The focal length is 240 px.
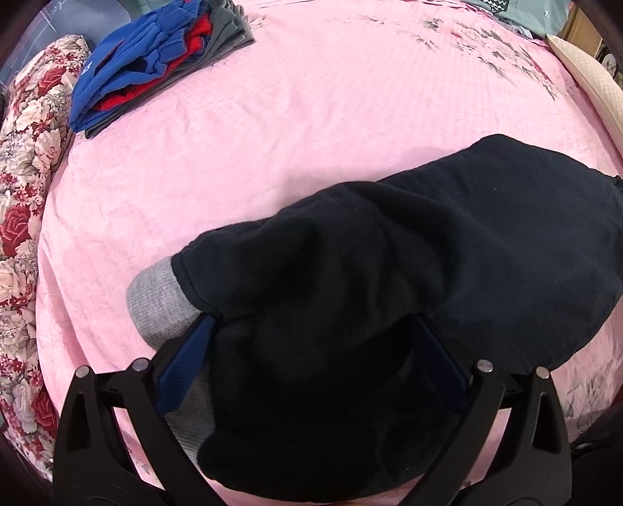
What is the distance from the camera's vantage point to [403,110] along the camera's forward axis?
0.521ft

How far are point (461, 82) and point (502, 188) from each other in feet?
0.486

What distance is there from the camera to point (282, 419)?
9.6cm

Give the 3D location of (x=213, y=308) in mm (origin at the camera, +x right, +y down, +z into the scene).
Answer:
(-48, 29, 107)

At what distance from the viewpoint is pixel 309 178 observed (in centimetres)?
14.7

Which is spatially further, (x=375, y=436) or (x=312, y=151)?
(x=312, y=151)

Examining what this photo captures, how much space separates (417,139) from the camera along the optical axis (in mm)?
150

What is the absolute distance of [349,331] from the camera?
10.8 cm

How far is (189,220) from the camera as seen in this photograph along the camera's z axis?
0.477 ft

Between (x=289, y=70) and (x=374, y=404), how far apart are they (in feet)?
0.867

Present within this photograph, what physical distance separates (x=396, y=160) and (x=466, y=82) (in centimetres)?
16.2

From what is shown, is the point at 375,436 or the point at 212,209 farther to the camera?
the point at 212,209

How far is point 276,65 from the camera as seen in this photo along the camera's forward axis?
0.608ft

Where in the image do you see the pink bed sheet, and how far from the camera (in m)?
(271, 116), 0.165 m

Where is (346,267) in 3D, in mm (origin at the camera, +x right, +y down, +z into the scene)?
(16, 9, 111)

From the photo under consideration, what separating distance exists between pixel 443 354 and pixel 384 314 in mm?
38

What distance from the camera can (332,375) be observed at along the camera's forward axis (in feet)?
0.339

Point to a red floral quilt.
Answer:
(23, 194)
